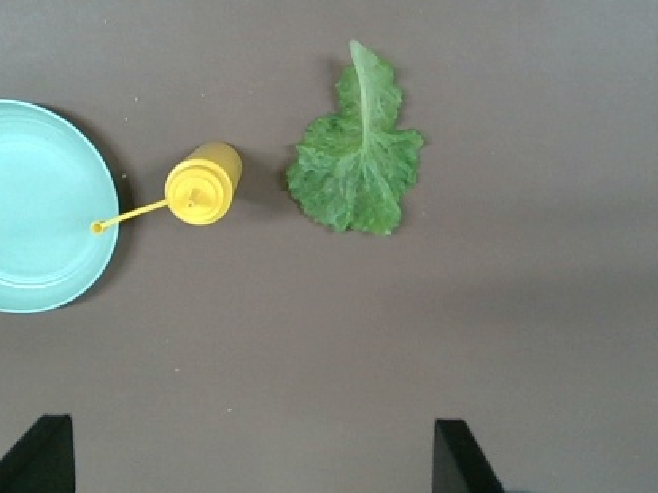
How would the gripper need to translate, in its own coordinates, for its tips to touch the leaf seen at (353, 170)?
(A) 6 cm left, then 5 cm down, then 39 cm forward
(B) 6 cm left, then 5 cm up, then 39 cm forward
(C) 6 cm right, then 5 cm up, then 39 cm forward
(D) 6 cm right, then 5 cm down, then 39 cm forward
C
